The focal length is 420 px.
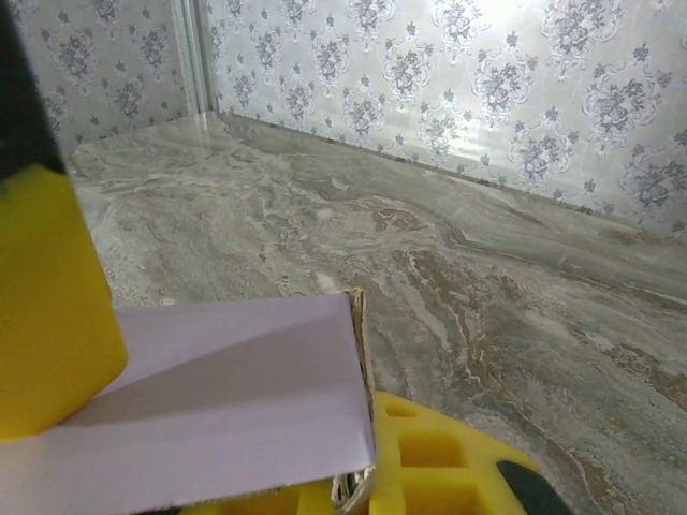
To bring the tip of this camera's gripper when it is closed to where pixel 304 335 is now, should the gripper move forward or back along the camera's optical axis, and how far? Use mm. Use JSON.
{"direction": "back", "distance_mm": 22}

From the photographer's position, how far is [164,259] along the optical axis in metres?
0.34

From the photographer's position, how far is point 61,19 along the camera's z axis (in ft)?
1.71

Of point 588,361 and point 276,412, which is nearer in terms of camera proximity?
point 276,412

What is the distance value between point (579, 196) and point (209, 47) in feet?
1.94

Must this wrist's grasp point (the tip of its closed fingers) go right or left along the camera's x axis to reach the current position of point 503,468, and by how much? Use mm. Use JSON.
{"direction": "right", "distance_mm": 22}

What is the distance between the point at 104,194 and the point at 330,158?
25.7 centimetres

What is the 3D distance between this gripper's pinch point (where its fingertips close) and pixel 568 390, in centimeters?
19.9

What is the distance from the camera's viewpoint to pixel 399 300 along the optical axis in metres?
0.30

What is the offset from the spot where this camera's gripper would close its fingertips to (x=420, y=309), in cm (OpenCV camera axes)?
(5.2, 0.1, 20.2)

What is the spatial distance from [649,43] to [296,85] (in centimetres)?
42.1

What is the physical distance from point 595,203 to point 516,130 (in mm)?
116

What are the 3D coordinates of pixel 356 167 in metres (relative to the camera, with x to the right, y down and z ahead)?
(0.014, -0.108, 0.505)

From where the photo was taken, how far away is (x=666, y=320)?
293 mm

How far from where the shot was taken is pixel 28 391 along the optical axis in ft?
0.15

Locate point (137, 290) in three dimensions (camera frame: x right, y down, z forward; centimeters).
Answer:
(-15.0, 2.3, 30.2)

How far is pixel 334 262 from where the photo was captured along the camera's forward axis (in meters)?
0.34

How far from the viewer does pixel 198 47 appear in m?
0.66

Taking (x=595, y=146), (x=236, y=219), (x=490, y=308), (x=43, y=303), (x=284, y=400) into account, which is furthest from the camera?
(x=595, y=146)

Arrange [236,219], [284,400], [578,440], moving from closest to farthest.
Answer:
[284,400] < [578,440] < [236,219]

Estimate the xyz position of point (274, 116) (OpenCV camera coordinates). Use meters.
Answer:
(-0.111, -0.223, 0.658)

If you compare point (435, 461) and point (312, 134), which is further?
point (312, 134)

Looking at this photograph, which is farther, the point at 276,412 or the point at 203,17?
the point at 203,17

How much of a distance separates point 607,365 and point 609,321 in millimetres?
46

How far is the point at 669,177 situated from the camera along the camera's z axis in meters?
0.40

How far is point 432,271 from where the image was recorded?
33.2 cm

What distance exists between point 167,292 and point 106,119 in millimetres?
437
